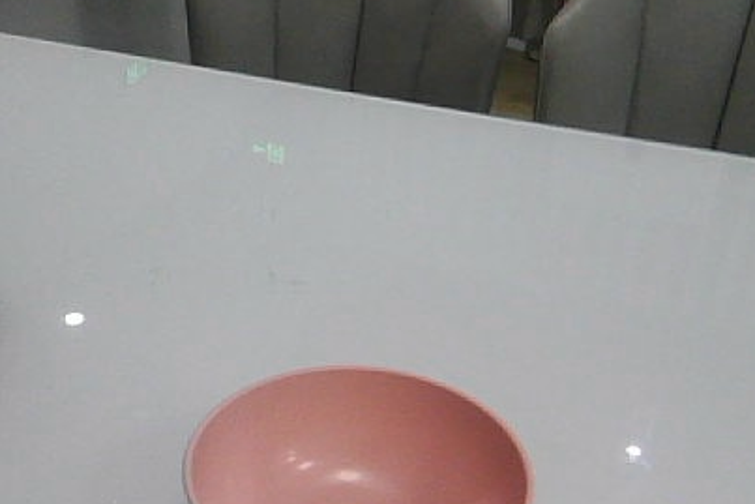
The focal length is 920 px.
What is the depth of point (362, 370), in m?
0.416
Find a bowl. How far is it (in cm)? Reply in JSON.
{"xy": [362, 463], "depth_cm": 41.8}
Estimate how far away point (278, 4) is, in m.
1.364
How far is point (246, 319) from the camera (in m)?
0.550
